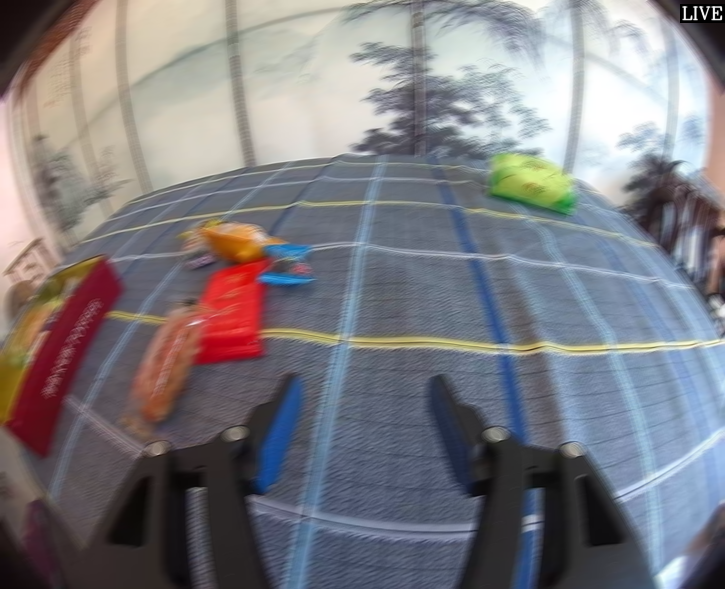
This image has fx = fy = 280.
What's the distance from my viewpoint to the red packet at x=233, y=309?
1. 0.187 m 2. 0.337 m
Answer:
1
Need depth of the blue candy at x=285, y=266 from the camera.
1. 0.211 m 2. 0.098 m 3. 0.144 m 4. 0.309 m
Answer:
1
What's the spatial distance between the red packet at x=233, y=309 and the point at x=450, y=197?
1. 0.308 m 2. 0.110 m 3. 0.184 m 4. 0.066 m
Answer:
1
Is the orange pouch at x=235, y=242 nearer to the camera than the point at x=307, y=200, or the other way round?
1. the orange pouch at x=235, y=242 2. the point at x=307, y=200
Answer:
1
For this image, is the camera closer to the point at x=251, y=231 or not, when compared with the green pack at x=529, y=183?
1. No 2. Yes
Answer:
2
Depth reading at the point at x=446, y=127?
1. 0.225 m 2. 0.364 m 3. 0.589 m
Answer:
3
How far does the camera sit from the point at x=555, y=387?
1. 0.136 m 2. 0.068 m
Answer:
1
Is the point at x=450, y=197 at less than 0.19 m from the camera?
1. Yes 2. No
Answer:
2
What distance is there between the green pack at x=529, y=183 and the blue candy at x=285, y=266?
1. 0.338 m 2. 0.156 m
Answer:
1
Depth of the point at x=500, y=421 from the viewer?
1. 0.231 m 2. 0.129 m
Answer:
2
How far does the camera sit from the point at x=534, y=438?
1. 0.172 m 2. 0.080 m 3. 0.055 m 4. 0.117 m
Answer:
4
